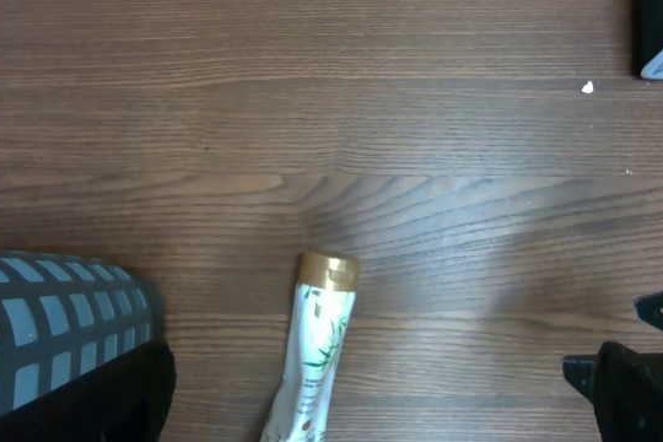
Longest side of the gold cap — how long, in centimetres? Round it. 5
